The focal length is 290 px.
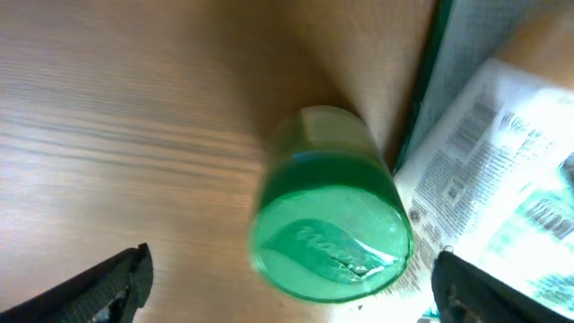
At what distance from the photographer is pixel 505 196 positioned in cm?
13.4

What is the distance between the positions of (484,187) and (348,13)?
0.113m

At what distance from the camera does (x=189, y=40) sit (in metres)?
0.172

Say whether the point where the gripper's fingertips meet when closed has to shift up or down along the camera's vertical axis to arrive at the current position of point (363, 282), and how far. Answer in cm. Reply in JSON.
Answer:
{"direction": "down", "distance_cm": 2.0}

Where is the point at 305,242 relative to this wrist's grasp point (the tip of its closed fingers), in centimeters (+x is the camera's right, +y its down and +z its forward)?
(0.9, 0.0, 2.8)

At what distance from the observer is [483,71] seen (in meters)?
0.138

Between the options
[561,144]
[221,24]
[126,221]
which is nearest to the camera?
[561,144]

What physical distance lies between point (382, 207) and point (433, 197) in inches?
2.64

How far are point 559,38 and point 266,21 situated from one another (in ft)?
0.435

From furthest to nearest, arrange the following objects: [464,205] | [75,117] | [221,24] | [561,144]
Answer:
[75,117] → [221,24] → [464,205] → [561,144]

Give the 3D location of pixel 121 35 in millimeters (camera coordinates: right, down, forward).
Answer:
(-98, -75, 173)

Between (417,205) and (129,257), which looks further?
(417,205)

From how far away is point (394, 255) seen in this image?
0.400ft

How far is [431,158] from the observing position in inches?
6.31

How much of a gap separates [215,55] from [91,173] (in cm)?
13.7

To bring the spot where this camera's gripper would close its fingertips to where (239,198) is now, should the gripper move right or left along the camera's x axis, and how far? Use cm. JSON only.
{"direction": "left", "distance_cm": 3.4}

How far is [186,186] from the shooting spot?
0.720 feet

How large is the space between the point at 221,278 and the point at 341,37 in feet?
0.726

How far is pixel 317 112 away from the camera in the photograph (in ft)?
0.567

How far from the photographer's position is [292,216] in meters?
0.117

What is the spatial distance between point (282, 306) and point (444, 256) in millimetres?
222

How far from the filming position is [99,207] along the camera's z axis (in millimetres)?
236

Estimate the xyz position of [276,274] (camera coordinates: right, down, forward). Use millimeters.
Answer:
(-4, 52, 132)

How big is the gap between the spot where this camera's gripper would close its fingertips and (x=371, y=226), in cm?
4.2

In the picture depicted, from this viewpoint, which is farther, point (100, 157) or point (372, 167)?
point (100, 157)

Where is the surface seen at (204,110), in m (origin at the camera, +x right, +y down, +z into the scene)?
(-0.053, -0.033, 0.191)

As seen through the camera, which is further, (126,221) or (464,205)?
(126,221)
